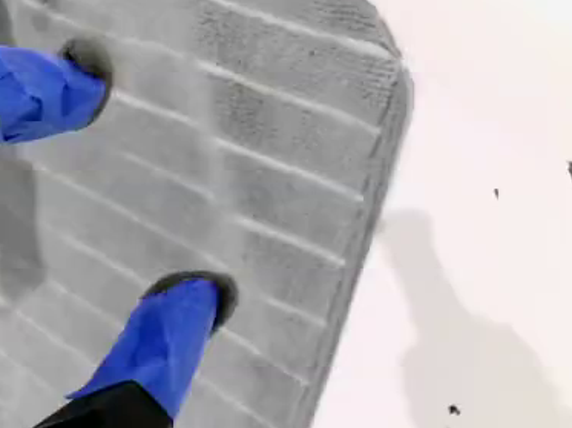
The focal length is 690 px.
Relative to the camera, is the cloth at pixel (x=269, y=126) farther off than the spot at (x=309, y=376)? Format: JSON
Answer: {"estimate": false}
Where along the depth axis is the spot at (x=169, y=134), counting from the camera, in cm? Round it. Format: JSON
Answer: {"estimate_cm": 25}
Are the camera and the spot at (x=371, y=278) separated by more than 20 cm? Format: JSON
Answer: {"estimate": true}
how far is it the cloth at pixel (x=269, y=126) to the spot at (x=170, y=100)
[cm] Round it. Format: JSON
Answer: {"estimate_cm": 4}
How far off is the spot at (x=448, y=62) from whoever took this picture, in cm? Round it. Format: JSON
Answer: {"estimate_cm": 23}
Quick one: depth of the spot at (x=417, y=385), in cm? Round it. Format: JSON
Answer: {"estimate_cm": 24}
